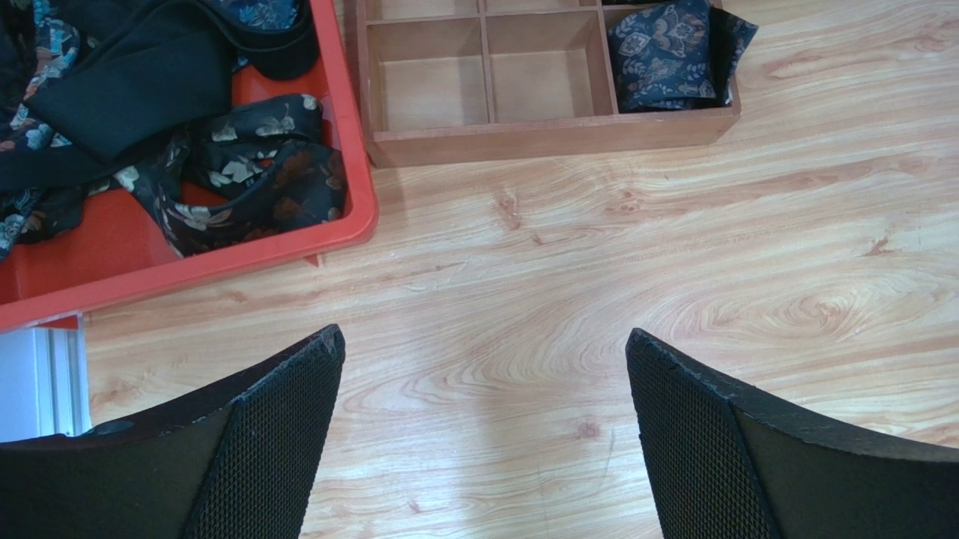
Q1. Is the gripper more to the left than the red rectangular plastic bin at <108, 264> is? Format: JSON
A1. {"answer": false}

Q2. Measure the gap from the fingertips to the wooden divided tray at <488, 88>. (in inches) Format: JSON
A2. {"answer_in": 9.8}

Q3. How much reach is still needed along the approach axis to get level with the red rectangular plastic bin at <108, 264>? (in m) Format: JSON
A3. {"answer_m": 0.152}

